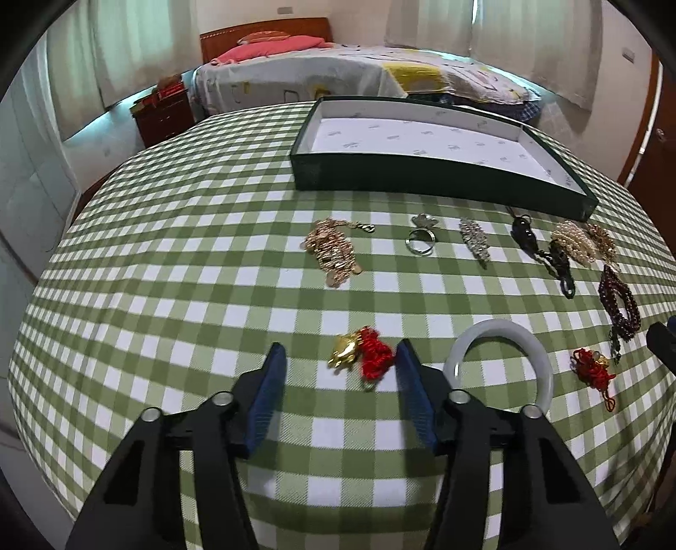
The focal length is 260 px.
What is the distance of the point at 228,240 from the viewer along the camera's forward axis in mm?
177

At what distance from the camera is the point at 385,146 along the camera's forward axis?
25.8 centimetres

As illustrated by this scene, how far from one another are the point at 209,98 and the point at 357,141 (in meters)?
1.78

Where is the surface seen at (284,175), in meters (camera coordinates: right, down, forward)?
(-0.055, -0.101, 0.227)

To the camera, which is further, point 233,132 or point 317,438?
point 233,132

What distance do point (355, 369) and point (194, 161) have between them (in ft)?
1.04

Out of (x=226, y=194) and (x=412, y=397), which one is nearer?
(x=412, y=397)

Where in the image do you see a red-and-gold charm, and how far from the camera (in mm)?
(362, 353), 123 mm

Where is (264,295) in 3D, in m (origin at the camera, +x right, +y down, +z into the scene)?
(-0.045, 0.007, 0.147)

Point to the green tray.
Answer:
(440, 155)

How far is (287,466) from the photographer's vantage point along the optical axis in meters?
0.09

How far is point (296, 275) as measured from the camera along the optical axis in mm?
155

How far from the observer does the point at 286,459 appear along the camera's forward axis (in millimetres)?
94

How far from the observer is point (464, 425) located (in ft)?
0.20

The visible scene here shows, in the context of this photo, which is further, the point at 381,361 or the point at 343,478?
the point at 381,361

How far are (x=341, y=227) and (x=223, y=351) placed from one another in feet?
0.37

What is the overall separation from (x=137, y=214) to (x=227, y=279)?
0.18m

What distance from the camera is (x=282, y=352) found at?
11.6 centimetres

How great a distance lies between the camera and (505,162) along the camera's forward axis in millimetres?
255

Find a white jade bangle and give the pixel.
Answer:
(503, 364)
